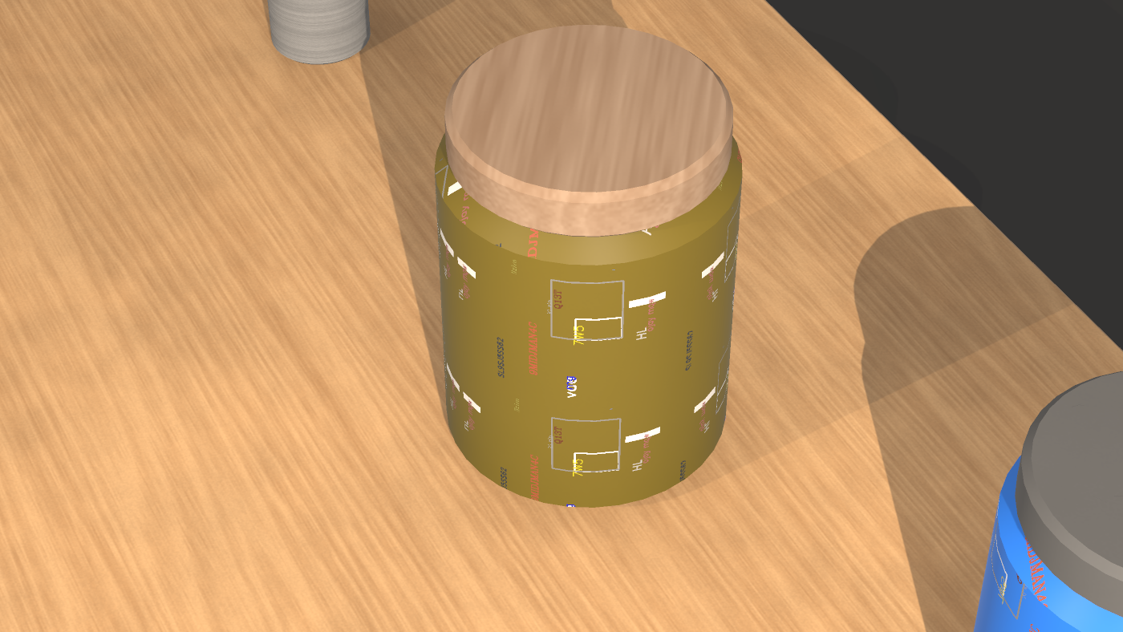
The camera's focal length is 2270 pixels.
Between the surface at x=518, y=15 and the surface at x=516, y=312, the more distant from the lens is the surface at x=518, y=15.
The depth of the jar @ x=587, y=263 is 586 mm.
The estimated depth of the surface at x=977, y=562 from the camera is 642 mm.
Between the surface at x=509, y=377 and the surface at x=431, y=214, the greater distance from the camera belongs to the surface at x=431, y=214.
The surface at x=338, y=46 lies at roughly 810 mm from the camera.
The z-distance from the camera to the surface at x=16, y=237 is 745 mm.
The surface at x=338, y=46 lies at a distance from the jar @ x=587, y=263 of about 253 mm.
